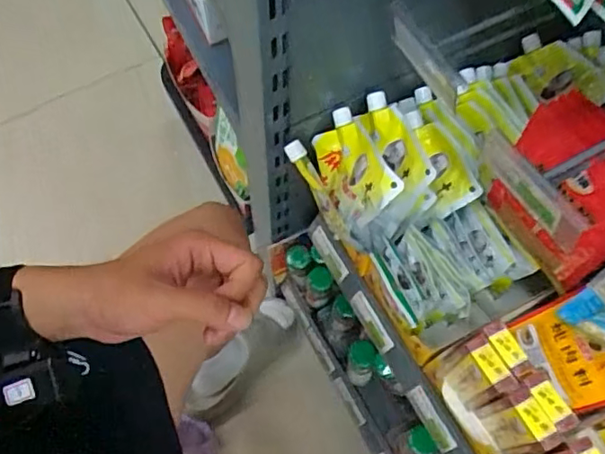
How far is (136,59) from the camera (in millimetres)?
1310

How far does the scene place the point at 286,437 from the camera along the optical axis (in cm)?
115.0

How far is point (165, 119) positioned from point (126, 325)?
1118 mm

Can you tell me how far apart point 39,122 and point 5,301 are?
1.190m

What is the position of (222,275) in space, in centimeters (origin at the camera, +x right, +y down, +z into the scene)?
(-5.5, 3.3, 39.1)

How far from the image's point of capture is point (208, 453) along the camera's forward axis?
38.31 inches

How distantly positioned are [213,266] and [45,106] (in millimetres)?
1218

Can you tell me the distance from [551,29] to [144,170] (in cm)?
103.7

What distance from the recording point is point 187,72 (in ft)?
3.597

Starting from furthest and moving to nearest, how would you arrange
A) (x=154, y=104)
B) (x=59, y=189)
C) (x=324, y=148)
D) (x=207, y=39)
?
(x=59, y=189), (x=154, y=104), (x=207, y=39), (x=324, y=148)

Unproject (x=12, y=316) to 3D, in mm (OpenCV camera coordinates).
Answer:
(-200, 62, 385)

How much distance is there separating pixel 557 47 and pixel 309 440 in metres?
0.809

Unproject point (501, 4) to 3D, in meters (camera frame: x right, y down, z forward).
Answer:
(0.161, -0.181, 0.486)

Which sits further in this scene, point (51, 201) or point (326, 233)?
point (51, 201)

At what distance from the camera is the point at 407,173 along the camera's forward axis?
0.657 metres

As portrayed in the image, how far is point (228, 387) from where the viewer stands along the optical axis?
44.38 inches

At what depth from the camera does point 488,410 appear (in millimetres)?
714

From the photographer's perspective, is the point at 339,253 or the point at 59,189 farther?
the point at 59,189

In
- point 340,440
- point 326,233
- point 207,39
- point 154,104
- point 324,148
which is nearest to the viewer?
point 324,148

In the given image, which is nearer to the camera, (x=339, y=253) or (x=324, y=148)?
(x=324, y=148)

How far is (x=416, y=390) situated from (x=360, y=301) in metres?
0.136

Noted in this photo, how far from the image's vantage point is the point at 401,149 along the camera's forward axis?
0.661 m

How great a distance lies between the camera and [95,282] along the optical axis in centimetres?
37.6
